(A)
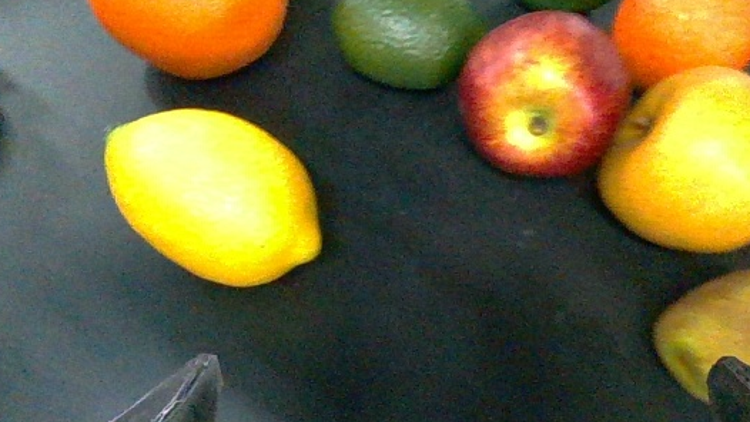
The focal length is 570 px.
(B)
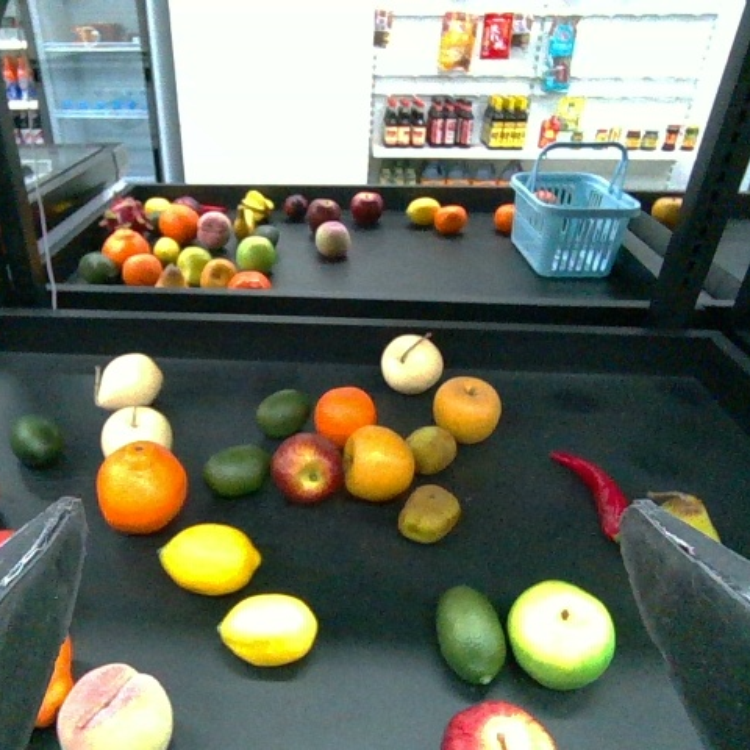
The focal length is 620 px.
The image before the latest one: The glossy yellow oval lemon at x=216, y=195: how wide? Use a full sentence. The glossy yellow oval lemon at x=216, y=195 measures 0.070 m across.
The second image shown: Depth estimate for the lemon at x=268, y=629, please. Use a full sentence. The camera depth at the lemon at x=268, y=629 is 0.530 m.
